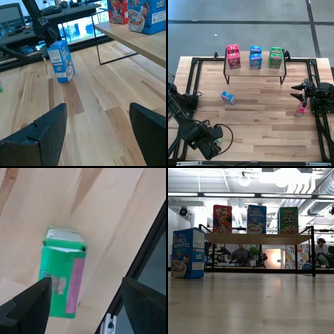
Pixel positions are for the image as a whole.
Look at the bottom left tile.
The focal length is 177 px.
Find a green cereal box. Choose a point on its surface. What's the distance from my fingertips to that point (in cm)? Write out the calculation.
Where the fingertips would meet: pixel (89, 285), depth ≈ 11.0 cm
Green cereal box: pixel (62, 273), depth ≈ 15.4 cm
Forward = object depth - fingertip depth = 15.4 - 11.0 = 4.4 cm
Right of the fingertips ≈ -1.9 cm
Down from the fingertips ≈ -0.3 cm
Distance = √(forward² + right² + down²) = √(4.4² + (-1.9)² + (-0.3)²) = 4.8 cm
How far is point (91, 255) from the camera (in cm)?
28.3
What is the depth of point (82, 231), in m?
0.273
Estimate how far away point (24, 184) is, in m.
0.249
